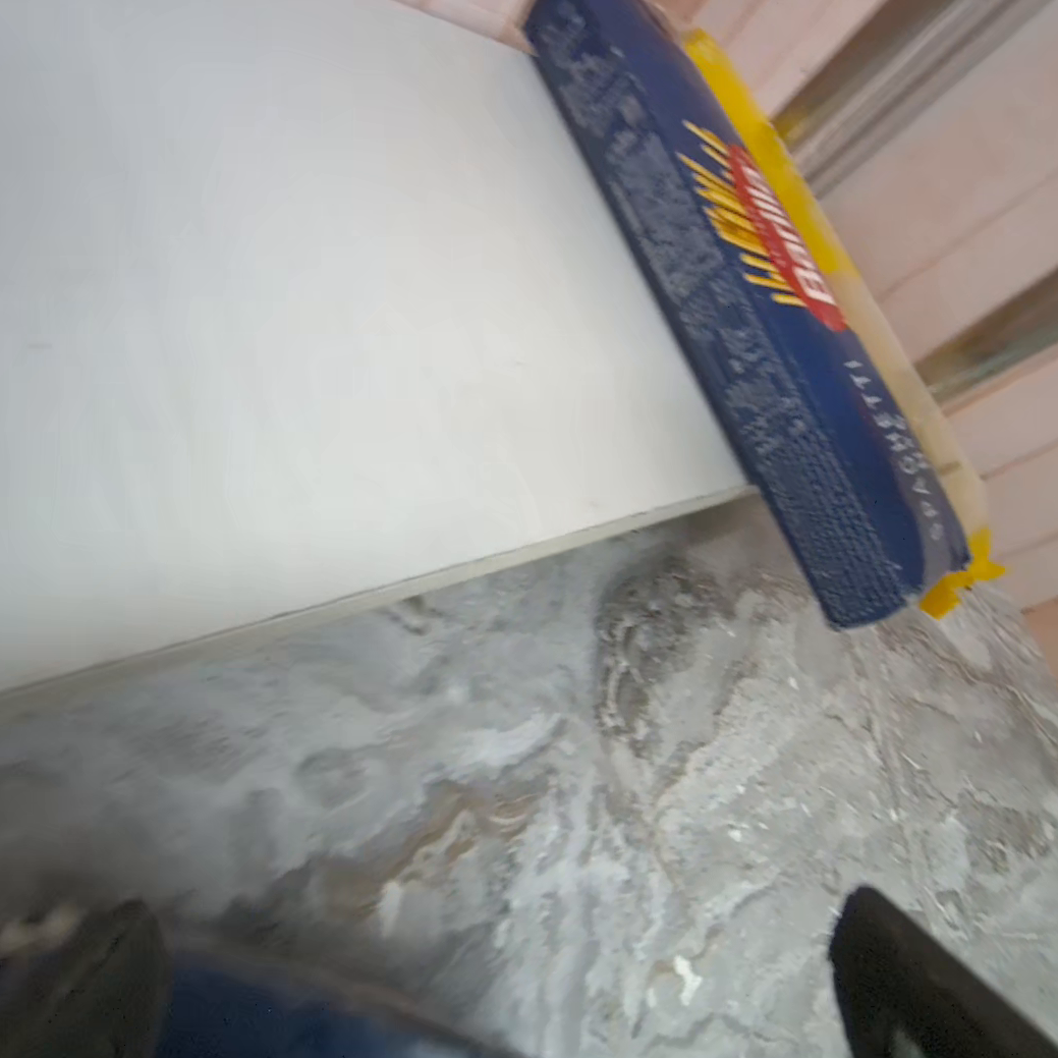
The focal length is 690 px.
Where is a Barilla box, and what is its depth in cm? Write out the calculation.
Pixel: (838, 467)
Endpoints: (668, 319), (804, 245)
Size in the image = √((804 − 668)² + (319 − 245)²) = 155 px
Real size ≈ 5.6 cm
Distance = focal length × real size ÷ size in the image = 690 × 5.6 ÷ 155 = 24.9 cm
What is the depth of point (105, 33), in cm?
16.1
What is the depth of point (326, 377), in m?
0.160
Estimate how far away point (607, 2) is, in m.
0.262
